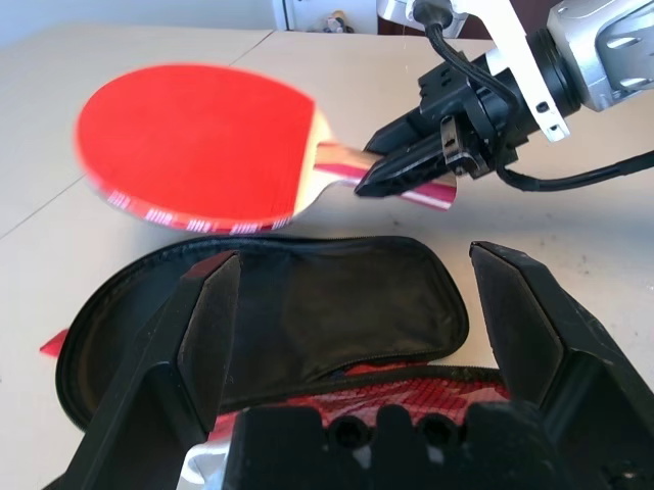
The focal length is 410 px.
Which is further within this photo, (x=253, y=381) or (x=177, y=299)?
(x=253, y=381)

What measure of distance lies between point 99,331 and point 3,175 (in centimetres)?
30.0

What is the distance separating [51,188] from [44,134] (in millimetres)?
145

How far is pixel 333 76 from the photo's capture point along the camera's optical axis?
23.33 inches

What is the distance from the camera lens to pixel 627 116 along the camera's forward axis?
0.452 metres

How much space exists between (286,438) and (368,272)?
252 millimetres

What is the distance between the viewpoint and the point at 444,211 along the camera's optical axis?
36.2 centimetres

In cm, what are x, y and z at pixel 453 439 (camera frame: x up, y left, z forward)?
(-2.9, -1.9, 6.0)

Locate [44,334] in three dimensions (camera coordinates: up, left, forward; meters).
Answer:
(-0.064, 0.208, 0.295)

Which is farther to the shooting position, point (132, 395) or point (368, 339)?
point (368, 339)

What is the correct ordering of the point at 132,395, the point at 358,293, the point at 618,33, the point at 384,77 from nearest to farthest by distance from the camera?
the point at 132,395 < the point at 618,33 < the point at 358,293 < the point at 384,77

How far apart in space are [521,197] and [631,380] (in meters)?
0.331

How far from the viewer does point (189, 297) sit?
94 mm

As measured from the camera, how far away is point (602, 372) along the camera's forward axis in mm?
72

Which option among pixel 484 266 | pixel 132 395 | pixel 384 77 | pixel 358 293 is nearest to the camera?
pixel 132 395

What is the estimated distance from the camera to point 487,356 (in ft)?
0.853

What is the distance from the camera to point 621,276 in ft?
0.978

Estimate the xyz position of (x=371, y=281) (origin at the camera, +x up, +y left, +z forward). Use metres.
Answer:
(-0.025, -0.033, 0.303)

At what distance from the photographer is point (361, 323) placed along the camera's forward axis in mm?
275

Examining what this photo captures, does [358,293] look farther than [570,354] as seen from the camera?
Yes

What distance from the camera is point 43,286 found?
32.9 cm

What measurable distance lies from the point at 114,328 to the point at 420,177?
24.5 centimetres

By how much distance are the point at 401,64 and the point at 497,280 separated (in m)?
0.574
